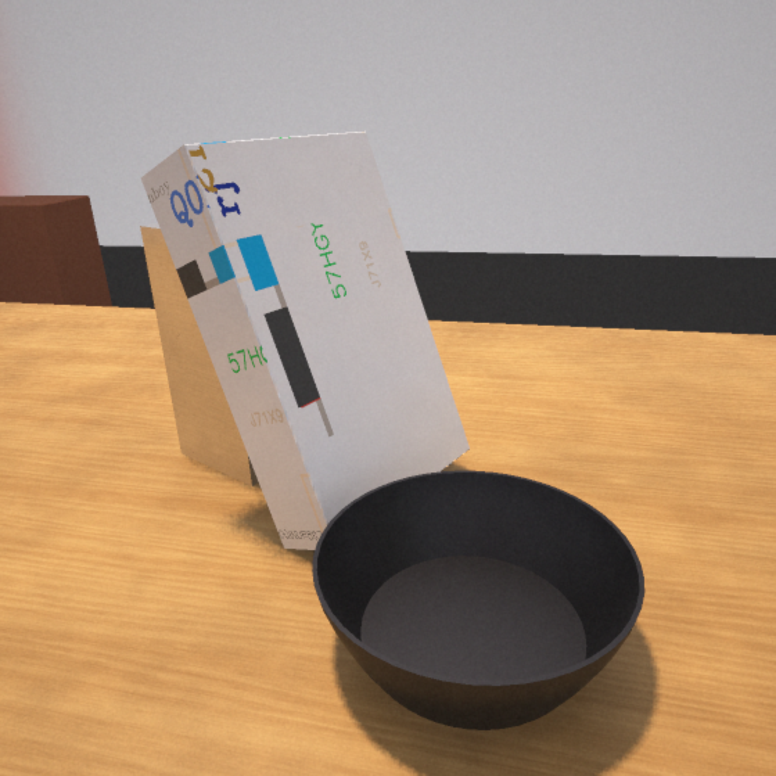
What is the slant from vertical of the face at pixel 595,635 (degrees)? 28
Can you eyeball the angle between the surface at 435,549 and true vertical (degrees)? 28
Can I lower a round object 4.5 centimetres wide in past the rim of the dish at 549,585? yep
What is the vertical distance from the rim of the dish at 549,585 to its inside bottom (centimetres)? 2.9
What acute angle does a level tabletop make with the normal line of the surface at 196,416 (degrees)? 0
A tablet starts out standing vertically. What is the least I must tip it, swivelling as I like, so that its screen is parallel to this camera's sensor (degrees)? 23
